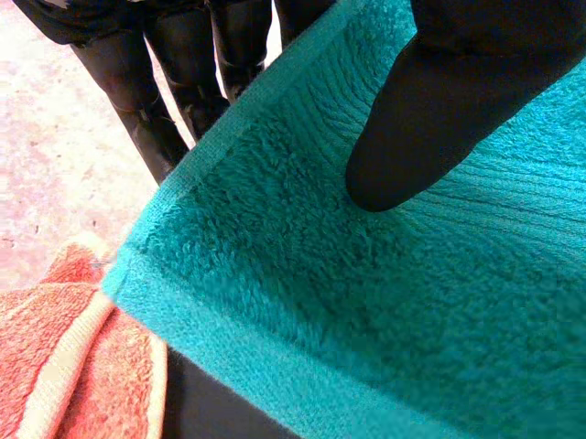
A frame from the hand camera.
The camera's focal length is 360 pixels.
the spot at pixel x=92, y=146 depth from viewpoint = 48.8 centimeters
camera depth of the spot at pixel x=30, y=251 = 45.8 centimeters
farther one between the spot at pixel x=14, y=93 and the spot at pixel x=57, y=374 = The spot at pixel x=14, y=93
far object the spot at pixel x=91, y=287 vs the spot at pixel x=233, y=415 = The spot at pixel x=91, y=287
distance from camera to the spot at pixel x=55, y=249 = 47.3 centimeters
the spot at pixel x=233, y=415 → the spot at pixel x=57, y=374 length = 7.9 centimeters
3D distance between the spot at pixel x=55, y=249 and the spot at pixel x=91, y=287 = 32.0 centimeters
